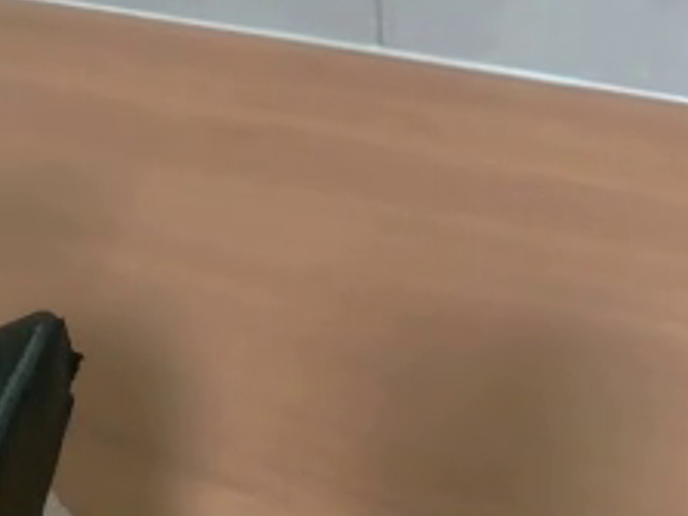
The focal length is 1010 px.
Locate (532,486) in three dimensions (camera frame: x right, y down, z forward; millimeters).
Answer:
(86, 104, 456)

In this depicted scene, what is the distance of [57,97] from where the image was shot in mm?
709

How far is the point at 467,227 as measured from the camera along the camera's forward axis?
1.894ft

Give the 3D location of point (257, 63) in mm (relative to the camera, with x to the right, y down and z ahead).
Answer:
(-58, -131, 712)

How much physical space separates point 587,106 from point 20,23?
0.423 m

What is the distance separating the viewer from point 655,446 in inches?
18.27

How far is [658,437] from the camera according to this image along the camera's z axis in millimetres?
468

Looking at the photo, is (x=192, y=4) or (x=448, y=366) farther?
(x=192, y=4)

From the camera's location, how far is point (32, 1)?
0.802 metres

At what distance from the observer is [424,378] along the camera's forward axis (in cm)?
50.5

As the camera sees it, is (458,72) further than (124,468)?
Yes

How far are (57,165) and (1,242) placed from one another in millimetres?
70

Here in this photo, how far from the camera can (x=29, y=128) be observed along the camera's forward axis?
0.689 meters

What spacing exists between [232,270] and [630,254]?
0.219 metres

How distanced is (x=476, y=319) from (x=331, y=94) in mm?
216

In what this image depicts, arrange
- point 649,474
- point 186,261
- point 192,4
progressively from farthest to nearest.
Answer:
point 192,4
point 186,261
point 649,474

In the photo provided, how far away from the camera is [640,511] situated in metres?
0.441

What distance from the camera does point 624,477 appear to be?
0.454m

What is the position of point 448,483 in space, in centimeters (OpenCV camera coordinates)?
(4.8, 10.4, 46.1)

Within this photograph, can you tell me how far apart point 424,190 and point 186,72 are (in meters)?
0.208

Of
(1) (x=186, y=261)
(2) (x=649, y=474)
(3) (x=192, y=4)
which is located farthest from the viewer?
(3) (x=192, y=4)

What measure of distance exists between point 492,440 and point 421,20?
0.313 m
